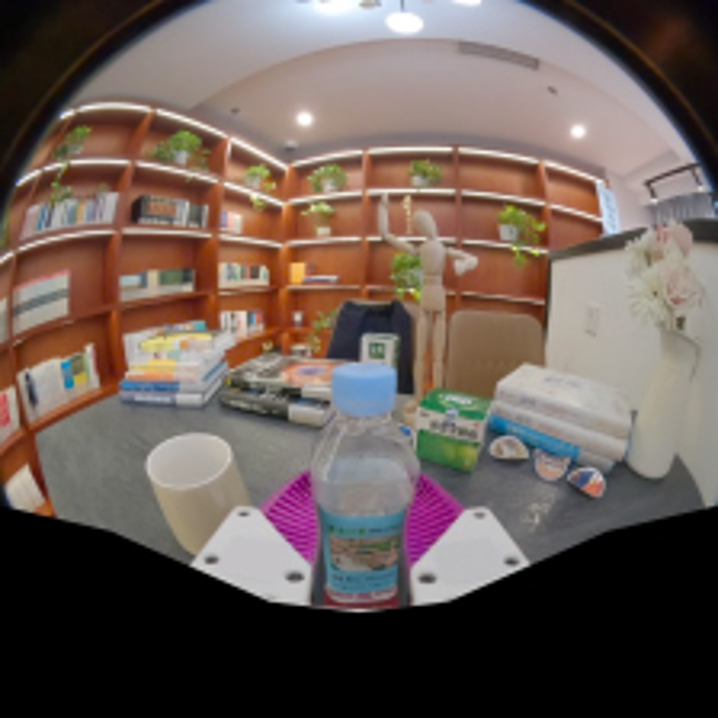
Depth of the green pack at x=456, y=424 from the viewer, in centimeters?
~29.9cm
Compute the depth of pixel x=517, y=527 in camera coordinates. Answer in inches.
~8.1in
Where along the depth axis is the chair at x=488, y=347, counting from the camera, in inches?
~36.9in
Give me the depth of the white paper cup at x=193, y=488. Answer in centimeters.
~14.9cm
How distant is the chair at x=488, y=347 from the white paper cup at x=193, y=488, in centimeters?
~98.4cm
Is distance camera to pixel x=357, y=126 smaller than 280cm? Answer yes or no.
yes
